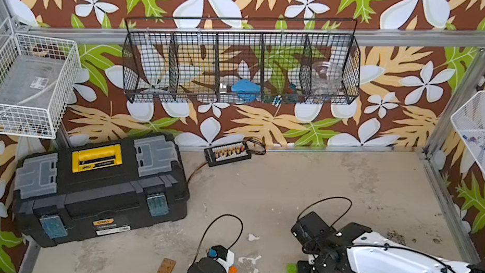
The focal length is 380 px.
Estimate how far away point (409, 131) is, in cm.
122.7
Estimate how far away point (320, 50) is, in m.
0.967
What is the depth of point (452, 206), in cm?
116.1
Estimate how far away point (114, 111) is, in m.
1.159
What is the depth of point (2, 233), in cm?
92.0
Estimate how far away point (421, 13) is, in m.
0.925
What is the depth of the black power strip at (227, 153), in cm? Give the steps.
Edge pixels: (205, 158), (249, 148)
Actual size ≈ 14.3 cm
Apparent size = √((249 - 205)² + (158 - 148)²) = 45 px
Depth = focal length × actual size / apparent size = 380 × 14.3 / 45 = 120.8 cm
